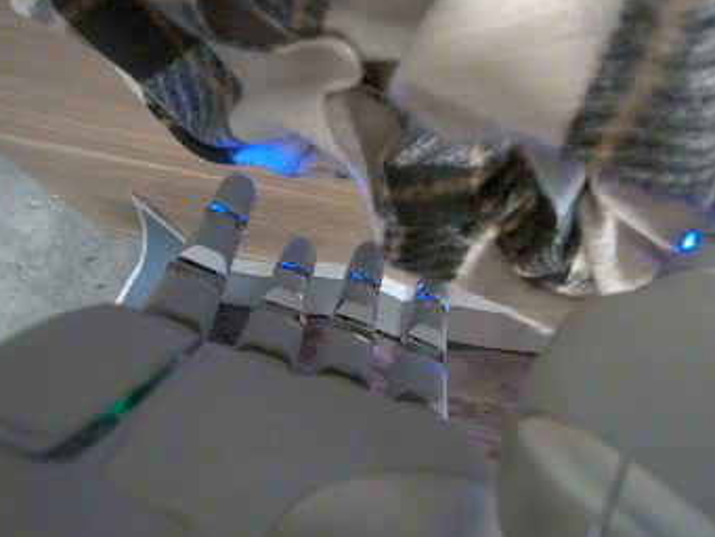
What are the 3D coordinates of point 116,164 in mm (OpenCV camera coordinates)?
(-197, -80, 411)

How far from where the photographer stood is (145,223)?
45.2 centimetres

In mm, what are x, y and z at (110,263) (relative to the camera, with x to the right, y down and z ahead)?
(-306, -6, 625)

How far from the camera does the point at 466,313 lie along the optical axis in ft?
1.527

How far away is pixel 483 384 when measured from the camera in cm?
42.1

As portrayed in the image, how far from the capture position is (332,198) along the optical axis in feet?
1.202

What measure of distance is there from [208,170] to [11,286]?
0.270 meters

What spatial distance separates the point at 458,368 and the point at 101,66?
34.8 centimetres

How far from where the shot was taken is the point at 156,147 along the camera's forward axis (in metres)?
0.367

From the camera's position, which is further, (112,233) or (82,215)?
(112,233)

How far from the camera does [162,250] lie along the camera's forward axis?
18.78 inches

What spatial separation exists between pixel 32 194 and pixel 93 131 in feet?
0.604

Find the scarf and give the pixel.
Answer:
(627, 66)

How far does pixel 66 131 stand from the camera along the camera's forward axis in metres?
0.383

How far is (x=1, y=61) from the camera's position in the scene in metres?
0.319

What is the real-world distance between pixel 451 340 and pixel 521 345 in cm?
6.7
